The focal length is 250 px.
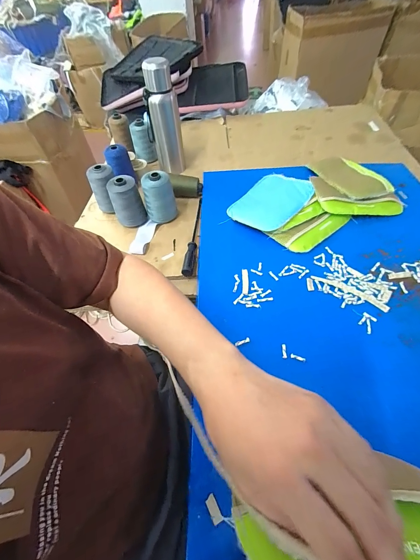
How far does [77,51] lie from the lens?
203.9cm

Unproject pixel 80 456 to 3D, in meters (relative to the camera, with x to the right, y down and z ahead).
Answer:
(-0.136, 0.185, 0.257)

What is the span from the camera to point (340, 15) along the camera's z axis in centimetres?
172.3

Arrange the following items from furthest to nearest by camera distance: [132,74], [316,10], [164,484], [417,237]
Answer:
[316,10] → [132,74] → [417,237] → [164,484]

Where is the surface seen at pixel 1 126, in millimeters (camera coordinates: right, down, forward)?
(-1002, -733, 1175)

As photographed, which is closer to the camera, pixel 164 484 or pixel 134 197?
pixel 164 484

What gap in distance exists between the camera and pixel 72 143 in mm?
1465

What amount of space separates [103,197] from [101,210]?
0.052 meters

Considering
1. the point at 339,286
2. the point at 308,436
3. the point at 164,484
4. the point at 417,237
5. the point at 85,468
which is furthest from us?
the point at 417,237

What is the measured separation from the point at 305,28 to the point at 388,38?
0.656m

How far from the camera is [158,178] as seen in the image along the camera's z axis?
0.559m

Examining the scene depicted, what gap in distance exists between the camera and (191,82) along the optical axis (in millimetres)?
1040

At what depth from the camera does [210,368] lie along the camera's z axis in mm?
209

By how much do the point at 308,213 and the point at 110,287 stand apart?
0.465 metres

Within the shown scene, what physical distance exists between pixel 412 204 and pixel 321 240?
10.47 inches

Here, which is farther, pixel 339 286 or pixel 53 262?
pixel 339 286

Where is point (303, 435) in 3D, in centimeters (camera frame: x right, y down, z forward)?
(5.6, 9.4, 15.0)

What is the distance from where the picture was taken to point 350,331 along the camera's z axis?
0.420m

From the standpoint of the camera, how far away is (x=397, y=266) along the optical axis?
19.21 inches

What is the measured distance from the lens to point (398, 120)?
1.099 m

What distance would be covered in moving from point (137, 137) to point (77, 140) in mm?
1020

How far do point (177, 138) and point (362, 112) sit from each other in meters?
0.704

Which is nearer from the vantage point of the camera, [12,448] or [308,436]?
[308,436]
